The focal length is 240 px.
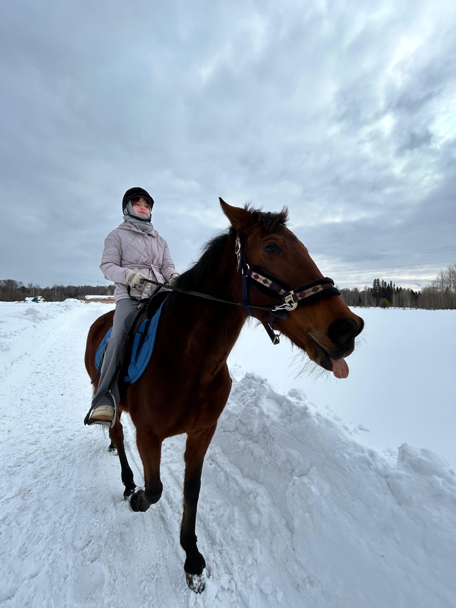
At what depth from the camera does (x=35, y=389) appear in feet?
17.9

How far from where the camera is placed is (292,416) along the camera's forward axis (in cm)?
341

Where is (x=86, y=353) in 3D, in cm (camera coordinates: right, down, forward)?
(-238, 83, 408)

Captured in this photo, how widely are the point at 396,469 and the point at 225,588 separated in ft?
6.07

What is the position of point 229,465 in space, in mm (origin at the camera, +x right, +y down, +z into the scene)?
(20, 2088, 3158)

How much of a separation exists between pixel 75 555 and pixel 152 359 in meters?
1.84

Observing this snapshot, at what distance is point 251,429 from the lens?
347 centimetres

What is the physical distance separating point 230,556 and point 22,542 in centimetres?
192

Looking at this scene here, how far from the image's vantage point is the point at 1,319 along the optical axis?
11.4m

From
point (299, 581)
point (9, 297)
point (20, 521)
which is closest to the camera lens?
point (299, 581)

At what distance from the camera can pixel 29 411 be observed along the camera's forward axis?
14.8ft

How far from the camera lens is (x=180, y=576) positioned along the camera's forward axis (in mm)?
2080

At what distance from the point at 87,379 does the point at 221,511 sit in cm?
502

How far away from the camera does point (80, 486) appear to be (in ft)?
9.61

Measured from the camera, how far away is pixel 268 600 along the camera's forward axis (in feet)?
6.18

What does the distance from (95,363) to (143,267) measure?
5.01 ft

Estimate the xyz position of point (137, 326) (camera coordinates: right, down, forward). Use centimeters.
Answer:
(-93, 23, 249)

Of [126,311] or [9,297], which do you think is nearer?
[126,311]

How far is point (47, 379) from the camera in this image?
19.9ft

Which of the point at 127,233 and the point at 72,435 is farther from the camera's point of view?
the point at 72,435

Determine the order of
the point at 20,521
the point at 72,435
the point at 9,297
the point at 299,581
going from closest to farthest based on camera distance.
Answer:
the point at 299,581
the point at 20,521
the point at 72,435
the point at 9,297

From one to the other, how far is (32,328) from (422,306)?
6818 cm

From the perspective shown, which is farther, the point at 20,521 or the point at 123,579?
the point at 20,521
